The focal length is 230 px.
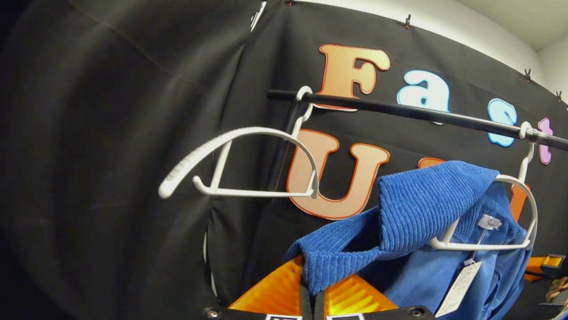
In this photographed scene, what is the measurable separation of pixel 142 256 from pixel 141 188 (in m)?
0.24

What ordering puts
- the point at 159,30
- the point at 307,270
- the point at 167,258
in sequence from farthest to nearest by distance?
1. the point at 167,258
2. the point at 159,30
3. the point at 307,270

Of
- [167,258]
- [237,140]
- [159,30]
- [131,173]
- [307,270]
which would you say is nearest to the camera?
[307,270]

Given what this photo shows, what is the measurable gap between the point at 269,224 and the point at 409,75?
822 millimetres

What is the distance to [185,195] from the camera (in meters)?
0.69

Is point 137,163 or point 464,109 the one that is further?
point 464,109

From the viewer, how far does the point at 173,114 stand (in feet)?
1.84

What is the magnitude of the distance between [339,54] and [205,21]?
526mm

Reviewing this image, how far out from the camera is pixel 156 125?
0.51 meters

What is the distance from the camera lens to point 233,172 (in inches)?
31.53

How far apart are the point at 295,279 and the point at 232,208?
723mm

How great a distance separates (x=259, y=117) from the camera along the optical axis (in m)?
0.83

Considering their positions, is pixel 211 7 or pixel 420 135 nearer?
pixel 211 7

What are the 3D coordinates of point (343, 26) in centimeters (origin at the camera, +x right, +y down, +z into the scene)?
(24.6, -67.1, 81.0)

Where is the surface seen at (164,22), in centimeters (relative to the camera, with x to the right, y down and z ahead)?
(-29.1, -34.1, 36.7)

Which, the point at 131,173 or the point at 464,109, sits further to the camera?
the point at 464,109

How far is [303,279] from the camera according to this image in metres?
0.10

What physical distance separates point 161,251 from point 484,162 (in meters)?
1.17

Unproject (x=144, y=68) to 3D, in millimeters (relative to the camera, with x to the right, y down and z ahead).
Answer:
(-319, -219, 393)

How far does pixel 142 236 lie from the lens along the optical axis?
51.2cm

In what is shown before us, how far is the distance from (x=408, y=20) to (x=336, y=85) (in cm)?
60.1

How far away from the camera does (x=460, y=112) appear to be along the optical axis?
635 mm

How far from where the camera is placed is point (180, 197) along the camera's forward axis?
0.67 meters
